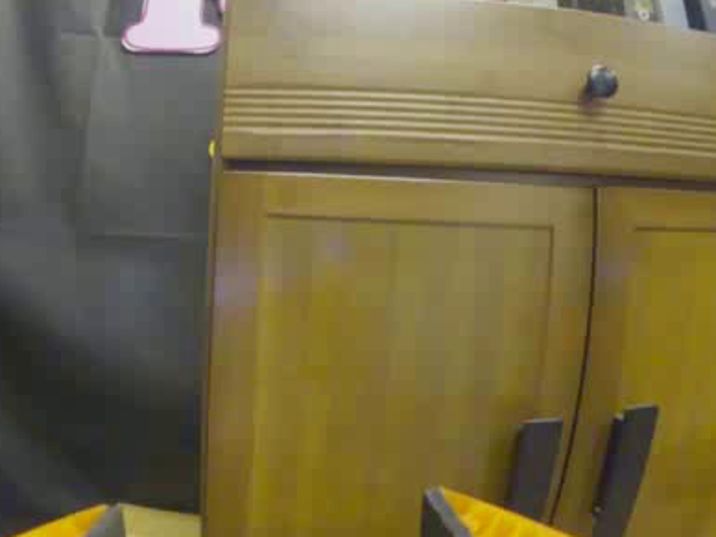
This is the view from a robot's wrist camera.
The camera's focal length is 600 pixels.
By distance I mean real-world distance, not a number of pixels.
Operator: How distant is the point at (668, 408) from the point at (13, 56)? Round it.
Robot: Around 124 centimetres.
Operator: I want to know how far the point at (288, 28) is from the point at (137, 237). Round it.
Robot: About 72 centimetres.
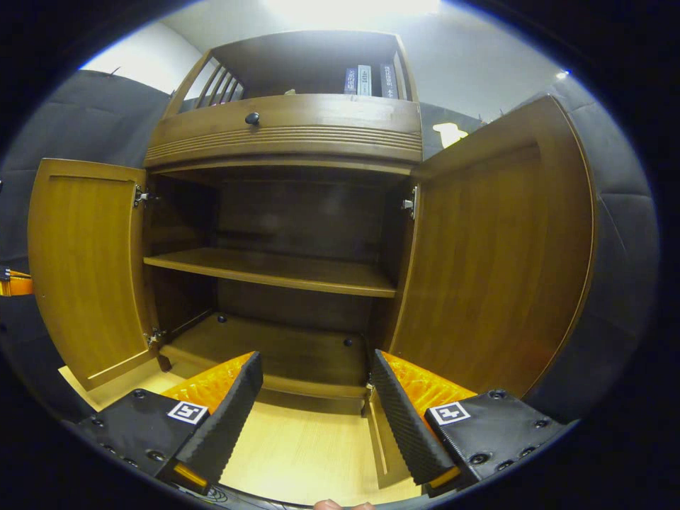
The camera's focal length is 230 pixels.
Operator: How distant is the point at (221, 137) from the point at (166, 198)? Round it.
Robot: Around 21 centimetres.
Operator: I want to know how far the point at (320, 96) is from the point at (360, 148). Round it.
Robot: About 13 centimetres.
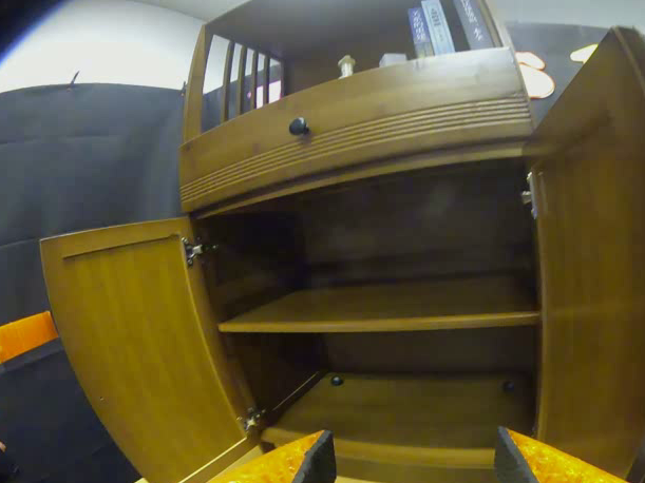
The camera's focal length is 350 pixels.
Operator: How distant is the point at (382, 315) from the point at (247, 259)? Round it.
Robot: Around 30 centimetres.
Operator: I want to know how far the point at (429, 276) is from the point at (572, 373). Round it.
Robot: About 42 centimetres.
